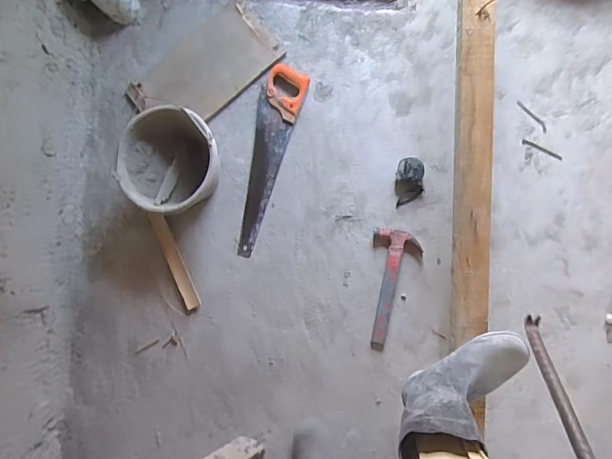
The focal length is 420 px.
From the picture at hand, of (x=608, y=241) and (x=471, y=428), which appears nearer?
(x=471, y=428)

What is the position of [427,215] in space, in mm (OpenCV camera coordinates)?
(298, -34, 1042)

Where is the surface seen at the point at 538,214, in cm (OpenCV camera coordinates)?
(55.2, -3.5, 100.7)

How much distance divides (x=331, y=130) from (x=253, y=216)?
0.29 meters

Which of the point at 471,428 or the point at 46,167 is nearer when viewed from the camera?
the point at 471,428

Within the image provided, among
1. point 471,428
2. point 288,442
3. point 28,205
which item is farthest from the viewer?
point 288,442

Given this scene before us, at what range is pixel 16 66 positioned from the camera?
87.1 centimetres

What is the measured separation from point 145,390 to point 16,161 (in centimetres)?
61.4

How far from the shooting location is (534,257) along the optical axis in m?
1.00

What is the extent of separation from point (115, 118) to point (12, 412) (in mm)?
724

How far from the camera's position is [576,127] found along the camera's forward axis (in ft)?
3.32

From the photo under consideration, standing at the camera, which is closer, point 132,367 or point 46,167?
point 46,167

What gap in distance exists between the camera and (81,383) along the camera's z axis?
1061 mm

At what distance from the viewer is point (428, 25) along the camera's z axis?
1.07 meters

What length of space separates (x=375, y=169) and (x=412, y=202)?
0.12 m

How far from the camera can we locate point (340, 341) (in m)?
1.05

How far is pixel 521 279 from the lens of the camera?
1.00m

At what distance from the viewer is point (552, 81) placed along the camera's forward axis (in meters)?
1.02

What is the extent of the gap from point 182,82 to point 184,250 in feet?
1.44

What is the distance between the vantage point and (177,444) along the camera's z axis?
1.04 m

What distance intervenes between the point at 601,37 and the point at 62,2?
4.232ft

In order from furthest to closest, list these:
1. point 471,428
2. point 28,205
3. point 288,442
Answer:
point 288,442, point 28,205, point 471,428

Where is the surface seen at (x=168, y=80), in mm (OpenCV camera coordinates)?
(-361, -390, 1111)
